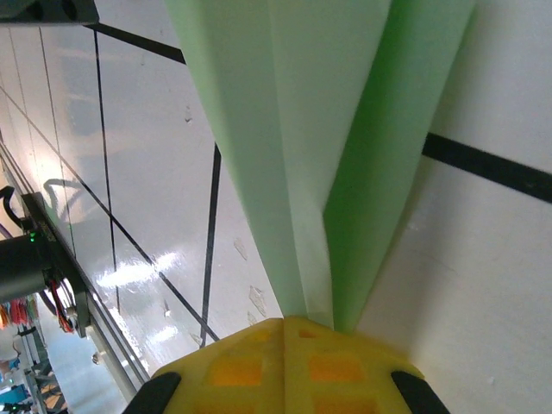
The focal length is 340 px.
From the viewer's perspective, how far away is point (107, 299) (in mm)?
257

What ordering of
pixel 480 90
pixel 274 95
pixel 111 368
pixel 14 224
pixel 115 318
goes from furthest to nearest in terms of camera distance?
pixel 14 224
pixel 111 368
pixel 115 318
pixel 274 95
pixel 480 90

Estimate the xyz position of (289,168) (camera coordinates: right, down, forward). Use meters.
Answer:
(0.003, -0.010, 0.081)

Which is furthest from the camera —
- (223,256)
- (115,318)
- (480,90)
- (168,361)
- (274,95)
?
(115,318)

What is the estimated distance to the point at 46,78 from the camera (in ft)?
0.777

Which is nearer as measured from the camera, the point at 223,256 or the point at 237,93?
the point at 237,93

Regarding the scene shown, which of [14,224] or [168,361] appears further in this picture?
[14,224]

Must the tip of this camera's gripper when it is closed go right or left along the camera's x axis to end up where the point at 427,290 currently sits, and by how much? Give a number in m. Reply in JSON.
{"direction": "right", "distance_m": 0.027}

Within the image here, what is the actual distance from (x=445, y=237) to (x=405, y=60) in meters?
0.032

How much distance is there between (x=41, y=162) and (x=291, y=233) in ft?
1.075

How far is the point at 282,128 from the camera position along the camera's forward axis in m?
0.079

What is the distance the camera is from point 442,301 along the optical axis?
64 millimetres

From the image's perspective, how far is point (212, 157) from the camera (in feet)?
0.356

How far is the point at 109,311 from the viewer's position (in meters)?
0.262

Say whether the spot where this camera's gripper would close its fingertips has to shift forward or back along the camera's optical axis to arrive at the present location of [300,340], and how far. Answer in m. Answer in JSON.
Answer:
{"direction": "back", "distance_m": 0.017}

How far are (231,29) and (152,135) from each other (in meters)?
0.068

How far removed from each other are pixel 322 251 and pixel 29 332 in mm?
1344

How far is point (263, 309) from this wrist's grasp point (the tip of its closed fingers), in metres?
0.016

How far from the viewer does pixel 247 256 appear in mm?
108

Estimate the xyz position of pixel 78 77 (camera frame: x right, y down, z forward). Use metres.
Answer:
(-0.109, -0.073, 0.186)

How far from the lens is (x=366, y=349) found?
2.79 inches

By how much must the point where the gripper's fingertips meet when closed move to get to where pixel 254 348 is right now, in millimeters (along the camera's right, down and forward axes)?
(-7, -5, -20)

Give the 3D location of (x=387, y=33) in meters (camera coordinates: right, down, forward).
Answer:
(0.019, -0.030, 0.058)

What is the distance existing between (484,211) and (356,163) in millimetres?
25

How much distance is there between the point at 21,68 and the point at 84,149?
151 millimetres

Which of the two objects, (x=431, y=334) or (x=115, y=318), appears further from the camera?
(x=115, y=318)

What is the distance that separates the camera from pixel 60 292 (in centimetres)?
35.1
